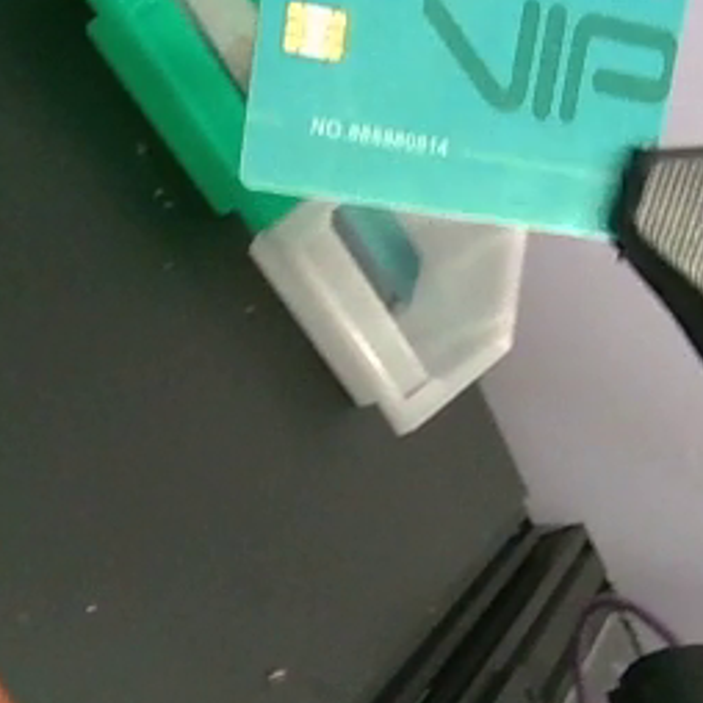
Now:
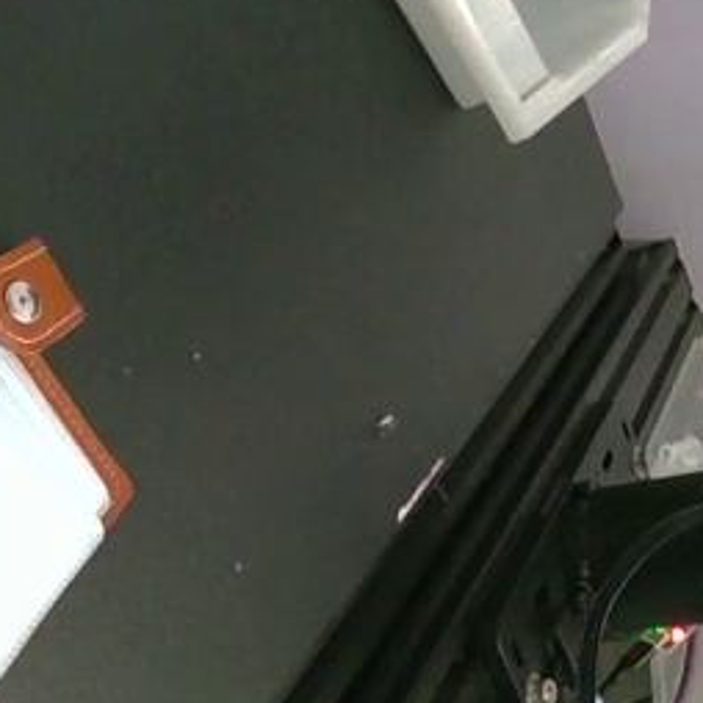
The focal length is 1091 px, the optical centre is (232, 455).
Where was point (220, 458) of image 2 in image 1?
[108, 698]
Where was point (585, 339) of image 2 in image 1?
[491, 611]
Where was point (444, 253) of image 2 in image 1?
[340, 528]
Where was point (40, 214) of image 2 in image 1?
out of view
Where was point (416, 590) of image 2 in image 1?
out of view
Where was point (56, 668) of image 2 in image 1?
out of view
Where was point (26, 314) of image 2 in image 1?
out of view
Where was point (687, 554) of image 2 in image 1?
out of view
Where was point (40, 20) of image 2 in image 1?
out of view
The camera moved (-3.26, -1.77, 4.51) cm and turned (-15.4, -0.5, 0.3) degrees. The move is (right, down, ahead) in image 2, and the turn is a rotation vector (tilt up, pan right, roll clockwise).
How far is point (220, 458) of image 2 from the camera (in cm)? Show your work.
Match in image 1: (108, 698)
Lens distortion: small
Corrected for the turn = (108, 698) rotated by (15.4, 0.5, -0.3) degrees = (121, 401)
Shift in x = 121 − 220 = -99 px
Pixels from centre = 121 − 232 = -111 px
Depth = (focal length × move right − pixels from centre × move ahead) ÷ shift = (1091 × (-3.26) − (-111) × 4.51) ÷ (-99) = (-3556.66 − (-500.61)) ÷ (-99) = -3056.05 ÷ (-99) = 30.9 cm
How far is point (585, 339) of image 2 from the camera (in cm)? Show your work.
Match in image 1: (491, 611)
Lens distortion: small
Corrected for the turn = (491, 611) rotated by (15.4, 0.5, -0.3) degrees = (501, 315)
Shift in x = 501 − 585 = -84 px
Pixels from centre = 501 − 232 = 269 px
Depth = (focal length × move right − pixels from centre × move ahead) ÷ shift = (1091 × (-3.26) − 269 × 4.51) ÷ (-84) = (-3556.66 − 1213.19) ÷ (-84) = -4769.85 ÷ (-84) = 56.8 cm
